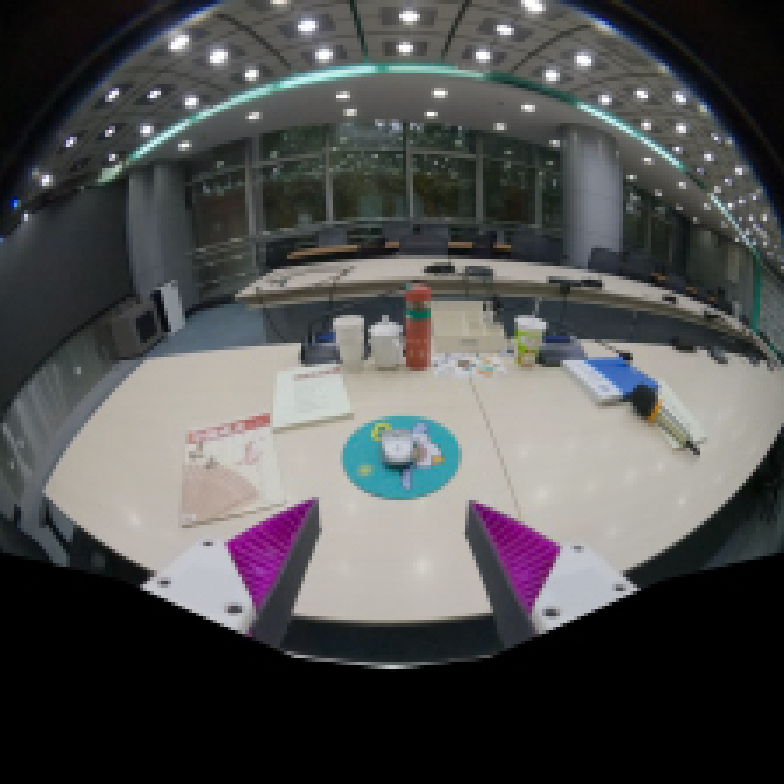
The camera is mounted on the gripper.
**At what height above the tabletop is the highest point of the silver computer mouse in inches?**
It reaches 1.5 inches.

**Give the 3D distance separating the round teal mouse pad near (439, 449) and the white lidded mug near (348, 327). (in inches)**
It's about 15.3 inches.

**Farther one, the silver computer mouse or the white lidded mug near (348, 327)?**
Farther: the white lidded mug

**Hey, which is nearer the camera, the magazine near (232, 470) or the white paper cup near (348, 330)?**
The nearer one is the magazine.

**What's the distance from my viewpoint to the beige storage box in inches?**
It's 36.3 inches away.

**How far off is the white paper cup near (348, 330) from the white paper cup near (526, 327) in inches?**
Approximately 18.5 inches.

